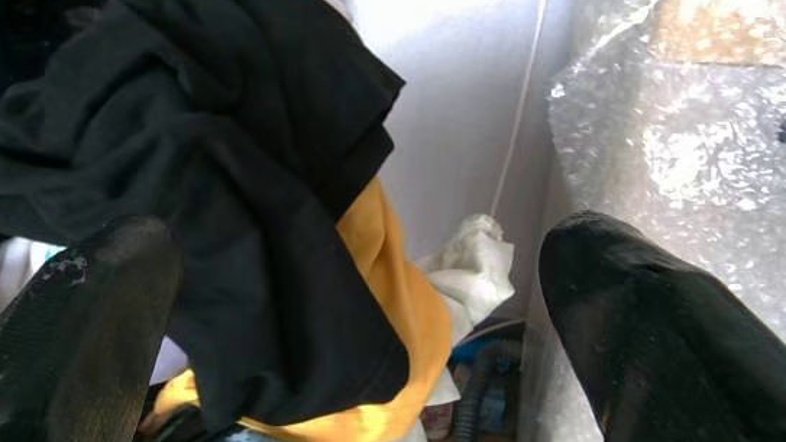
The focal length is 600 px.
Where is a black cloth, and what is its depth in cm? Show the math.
Location: (222, 106)
Edge pixels: (54, 58), (314, 415)
Size in the image = √((314 - 54)² + (415 - 58)²) = 442 px
True size ≈ 22.4 cm
Distance = focal length · true size / size in the image = 600 · 22.4 / 442 = 30.4 cm
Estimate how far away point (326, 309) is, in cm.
28.9
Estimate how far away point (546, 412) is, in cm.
46.9
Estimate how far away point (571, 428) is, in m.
0.446
